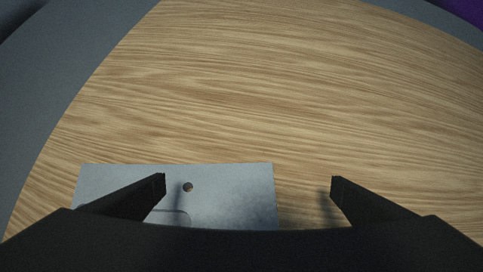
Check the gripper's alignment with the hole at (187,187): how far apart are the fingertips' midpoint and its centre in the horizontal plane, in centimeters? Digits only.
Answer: 5
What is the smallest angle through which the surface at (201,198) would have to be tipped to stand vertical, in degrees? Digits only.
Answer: 90
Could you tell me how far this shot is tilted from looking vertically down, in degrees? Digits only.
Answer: 34
